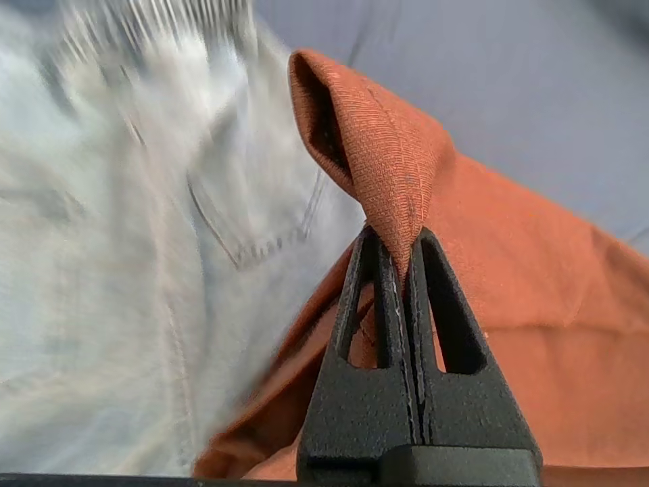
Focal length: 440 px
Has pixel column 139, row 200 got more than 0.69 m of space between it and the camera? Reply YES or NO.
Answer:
NO.
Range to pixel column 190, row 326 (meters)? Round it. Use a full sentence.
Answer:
Pixel column 190, row 326 is at a depth of 0.34 m.
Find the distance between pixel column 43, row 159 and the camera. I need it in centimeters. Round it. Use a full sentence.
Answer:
The distance from the camera to pixel column 43, row 159 is 31 cm.
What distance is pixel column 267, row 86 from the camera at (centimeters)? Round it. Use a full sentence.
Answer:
From the viewpoint of this photo, pixel column 267, row 86 is 44 cm away.
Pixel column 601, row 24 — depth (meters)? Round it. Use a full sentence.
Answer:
Measured from the camera, pixel column 601, row 24 is 0.56 m away.
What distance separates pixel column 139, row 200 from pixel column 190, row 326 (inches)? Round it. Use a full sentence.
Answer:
Measured in 3D, the distance from pixel column 139, row 200 to pixel column 190, row 326 is 4 in.
